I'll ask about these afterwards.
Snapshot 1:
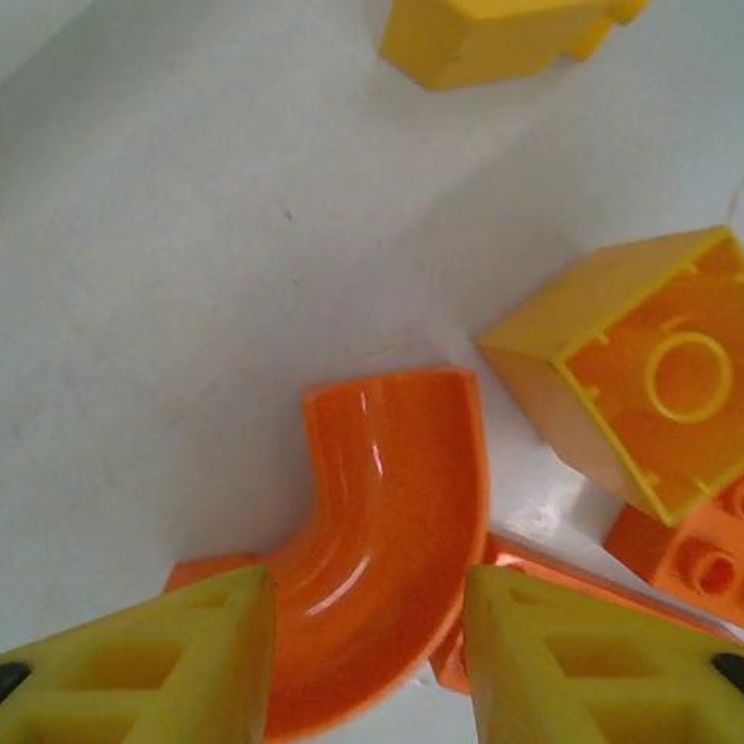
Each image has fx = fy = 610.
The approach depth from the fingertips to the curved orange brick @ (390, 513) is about 2.5 cm.
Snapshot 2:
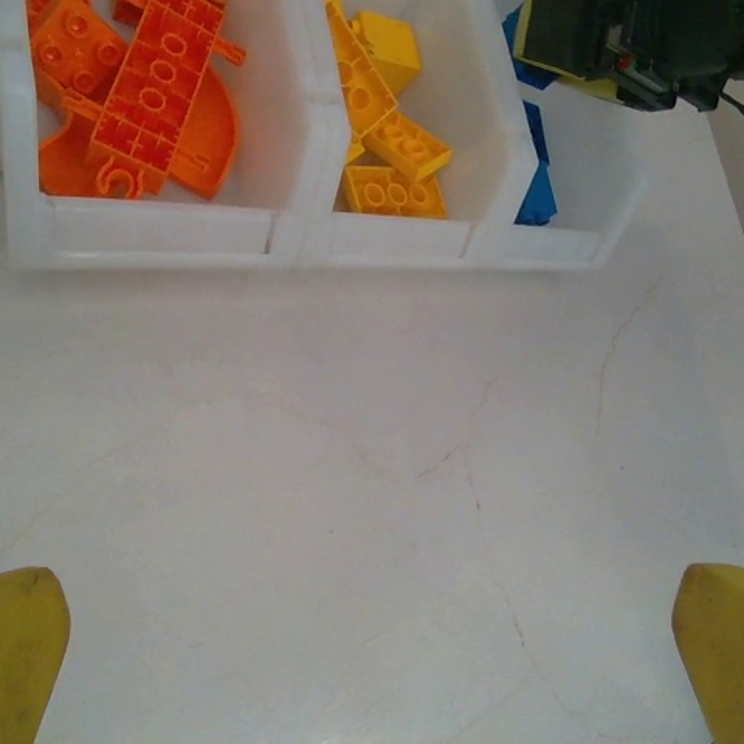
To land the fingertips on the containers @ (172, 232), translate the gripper 7.9 cm left, 1.5 cm up and 17.9 cm forward.
